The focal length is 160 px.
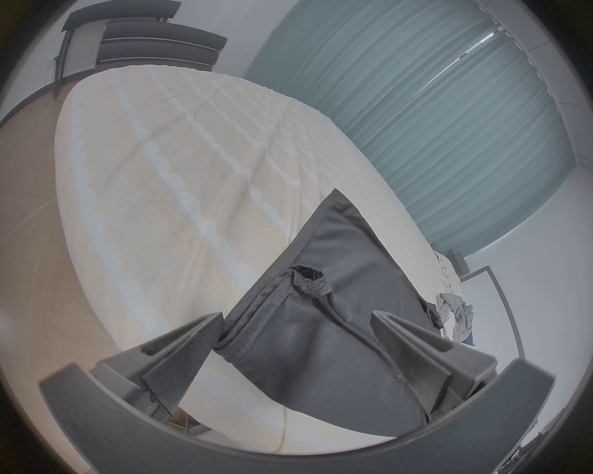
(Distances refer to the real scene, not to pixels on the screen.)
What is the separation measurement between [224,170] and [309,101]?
5.690 feet

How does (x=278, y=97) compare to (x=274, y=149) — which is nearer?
(x=274, y=149)

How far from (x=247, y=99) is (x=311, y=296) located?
1.550 feet

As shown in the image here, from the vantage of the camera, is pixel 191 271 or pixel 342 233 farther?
pixel 342 233

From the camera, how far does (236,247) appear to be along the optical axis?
5.43 inches

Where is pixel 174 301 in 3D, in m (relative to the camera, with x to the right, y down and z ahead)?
(-0.082, 0.044, 0.089)

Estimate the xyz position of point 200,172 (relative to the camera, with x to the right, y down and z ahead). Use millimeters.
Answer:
(-101, -69, 148)

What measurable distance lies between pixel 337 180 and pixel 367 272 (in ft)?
0.786

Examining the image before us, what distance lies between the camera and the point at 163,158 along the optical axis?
12.5 cm

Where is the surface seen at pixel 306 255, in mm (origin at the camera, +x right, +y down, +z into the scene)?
(12, 20, 180)

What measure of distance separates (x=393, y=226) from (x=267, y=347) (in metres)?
0.564

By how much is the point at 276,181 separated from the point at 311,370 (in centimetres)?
22.4

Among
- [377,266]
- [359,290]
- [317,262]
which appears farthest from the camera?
[377,266]

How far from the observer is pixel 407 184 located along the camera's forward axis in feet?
4.213

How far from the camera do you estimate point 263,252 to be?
154 millimetres

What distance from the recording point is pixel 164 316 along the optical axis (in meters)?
0.081

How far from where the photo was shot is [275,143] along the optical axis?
27.6cm

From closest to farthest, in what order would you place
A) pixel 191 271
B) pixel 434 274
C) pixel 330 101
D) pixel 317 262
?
1. pixel 191 271
2. pixel 317 262
3. pixel 434 274
4. pixel 330 101

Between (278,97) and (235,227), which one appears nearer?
(235,227)

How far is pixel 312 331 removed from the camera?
0.442ft

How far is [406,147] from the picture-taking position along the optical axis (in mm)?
1140

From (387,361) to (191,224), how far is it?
288 millimetres

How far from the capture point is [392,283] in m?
0.291
